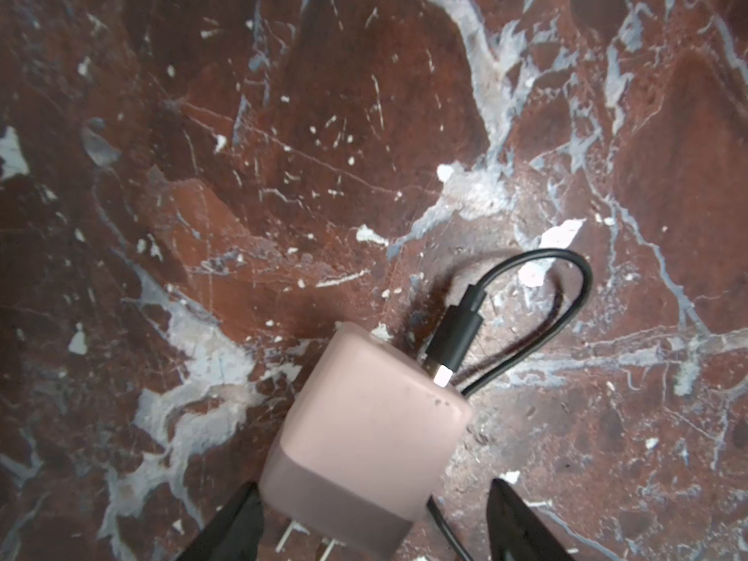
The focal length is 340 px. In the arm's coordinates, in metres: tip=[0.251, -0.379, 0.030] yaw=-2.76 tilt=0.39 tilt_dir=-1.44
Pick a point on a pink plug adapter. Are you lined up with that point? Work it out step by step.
Pink plug adapter: pixel (360, 453)
Going straight down, the gripper lands at: (370, 498)
Offset right in the picture ≈ -0.003 m
Offset up in the picture ≈ 0.016 m
Picture right, in the arm's axes = (cos(yaw), sin(yaw)) = (cos(-2.76), sin(-2.76)) = (-0.928, -0.372)
Picture up, in the arm's axes = (-sin(yaw), cos(yaw)) = (0.372, -0.928)
Move = offset right × picture right + offset up × picture up = -0.003 × (-0.928, -0.372) + 0.016 × (0.372, -0.928) = (0.009, -0.014) m
Target = tip + move = (0.251, -0.379) + (0.009, -0.014) = (0.260, -0.393) m
Distance to move = √(0.009² + (-0.014)²) = 0.017 m
Lined up (within 0.02 m)? 0.017 < 0.02, so yes
